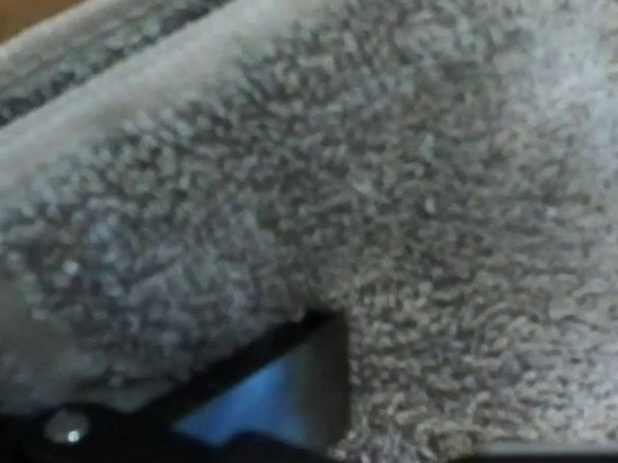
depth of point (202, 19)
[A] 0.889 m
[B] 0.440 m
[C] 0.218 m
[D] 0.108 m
D
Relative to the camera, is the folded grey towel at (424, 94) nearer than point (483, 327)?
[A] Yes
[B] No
A
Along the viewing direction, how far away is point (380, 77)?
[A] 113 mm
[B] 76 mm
A
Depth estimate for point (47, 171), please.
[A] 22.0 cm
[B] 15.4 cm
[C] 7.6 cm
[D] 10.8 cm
D
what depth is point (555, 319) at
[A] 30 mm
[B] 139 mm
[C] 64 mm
B
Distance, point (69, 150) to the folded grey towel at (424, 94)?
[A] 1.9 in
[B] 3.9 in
A
